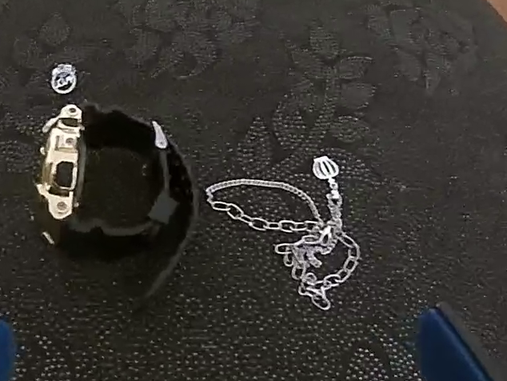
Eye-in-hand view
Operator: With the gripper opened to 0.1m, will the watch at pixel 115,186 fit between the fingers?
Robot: yes
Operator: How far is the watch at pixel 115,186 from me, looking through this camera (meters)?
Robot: approx. 0.222m
